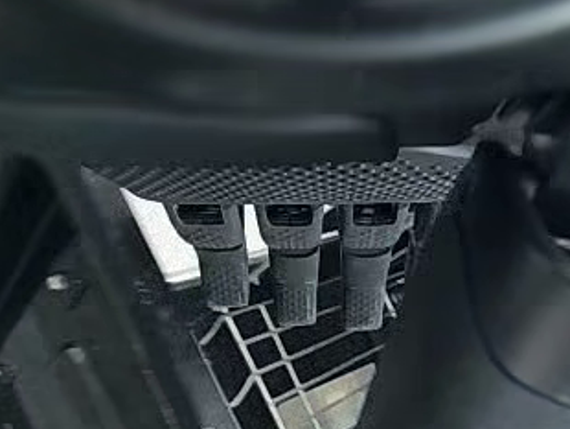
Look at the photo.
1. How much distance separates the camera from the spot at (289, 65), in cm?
about 5.5 centimeters
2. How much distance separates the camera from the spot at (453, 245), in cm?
about 6.3 centimeters
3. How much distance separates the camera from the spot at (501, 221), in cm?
about 5.9 centimeters
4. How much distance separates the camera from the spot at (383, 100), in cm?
about 5.9 centimeters
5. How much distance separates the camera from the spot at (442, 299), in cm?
about 6.3 centimeters
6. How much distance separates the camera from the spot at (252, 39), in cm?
about 5.4 centimeters
